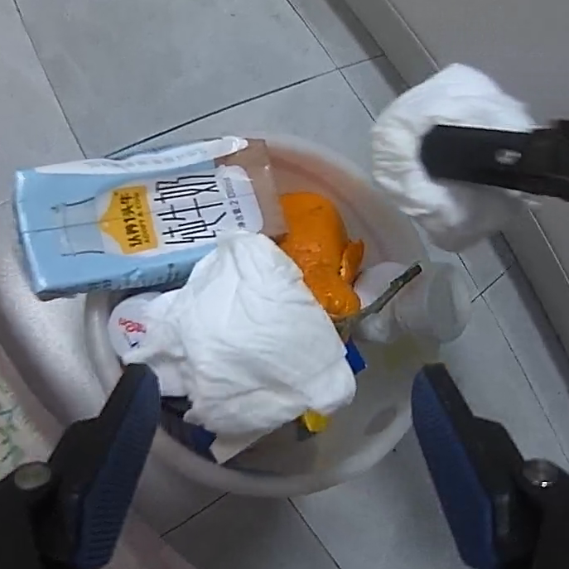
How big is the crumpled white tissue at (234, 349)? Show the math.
True span ≈ 6.3 cm
Edges: (186, 282), (287, 423)
Span in pixels = √((287 − 186)² + (423 − 282)²) = 173 px
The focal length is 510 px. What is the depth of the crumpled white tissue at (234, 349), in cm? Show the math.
Depth = focal length × true span / span in pixels = 510 × 6.3 / 173 = 18.6 cm
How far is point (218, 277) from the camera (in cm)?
18.0
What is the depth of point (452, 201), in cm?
16.7
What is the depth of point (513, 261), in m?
0.56
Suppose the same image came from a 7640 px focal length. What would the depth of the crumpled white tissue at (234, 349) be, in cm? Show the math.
Depth = focal length × true span / span in pixels = 7640 × 6.3 / 173 = 278.2 cm
